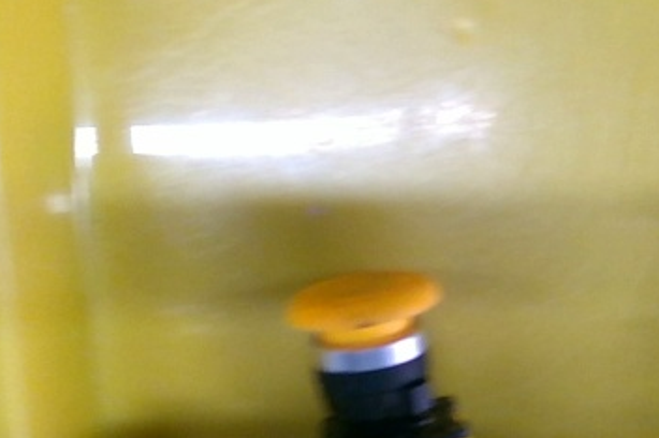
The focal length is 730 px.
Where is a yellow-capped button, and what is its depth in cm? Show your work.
Location: (351, 311)
Opposite edges: (289, 319), (438, 300)
Apparent size = √((438 − 289)² + (319 − 300)²) = 150 px
Physical size ≈ 3.8 cm
Distance from the camera = focal length × physical size ÷ apparent size = 730 × 3.8 ÷ 150 = 18.5 cm
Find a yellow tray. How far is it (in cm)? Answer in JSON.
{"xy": [272, 27], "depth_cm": 19.7}
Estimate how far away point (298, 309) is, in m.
0.184
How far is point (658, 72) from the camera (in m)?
0.202
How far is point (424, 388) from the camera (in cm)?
18.1
